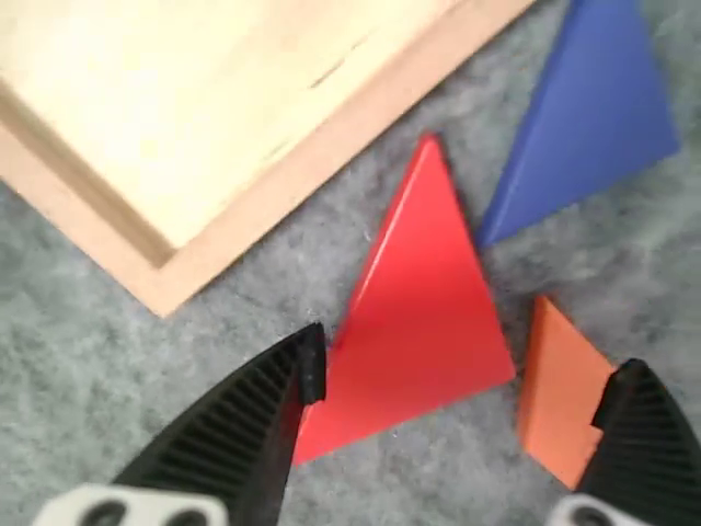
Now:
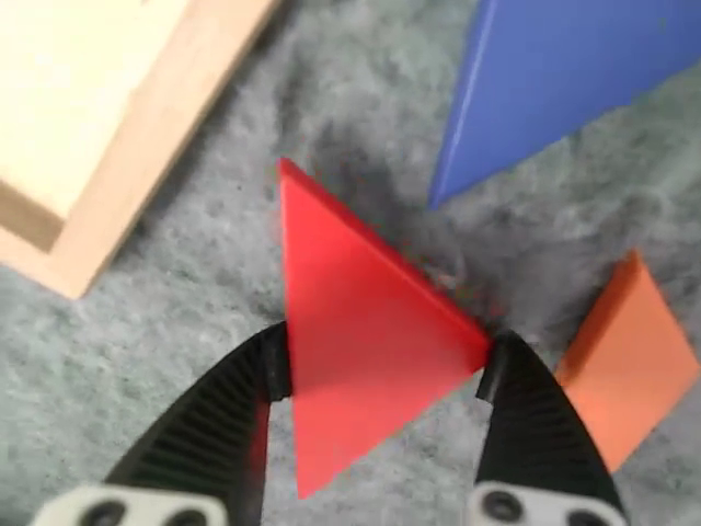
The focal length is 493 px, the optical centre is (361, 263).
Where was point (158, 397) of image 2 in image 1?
hidden
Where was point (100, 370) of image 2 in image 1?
[129, 401]
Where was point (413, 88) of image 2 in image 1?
[475, 158]
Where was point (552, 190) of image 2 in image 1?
[565, 242]
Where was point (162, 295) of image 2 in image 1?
[226, 317]
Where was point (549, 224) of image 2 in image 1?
[562, 267]
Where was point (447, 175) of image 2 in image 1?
[498, 221]
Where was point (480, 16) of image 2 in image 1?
[533, 113]
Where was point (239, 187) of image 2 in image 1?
[322, 224]
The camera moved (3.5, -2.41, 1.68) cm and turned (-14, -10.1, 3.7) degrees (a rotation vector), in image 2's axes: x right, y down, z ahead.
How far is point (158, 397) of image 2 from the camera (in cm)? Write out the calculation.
Same point in image 1: hidden, so can't triangulate
Depth ≈ 14.4 cm
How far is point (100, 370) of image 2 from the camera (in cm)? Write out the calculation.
Same point in image 1: (129, 401)
Lens distortion: small
Without the rotation = (129, 401) rotated by (14, 10.1, -3.7) degrees = (239, 283)
Shift in x = 239 - 100 = 139 px
Pixels from centre = 239 - 361 = -122 px
Depth = (focal length * move right - pixels from centre * move ahead) / shift = (493 * 3.5 - (-122) * 1.68) / 139 = (1725.5 - (-204.96)) / 139 = 1930.46 / 139 = 13.9 cm
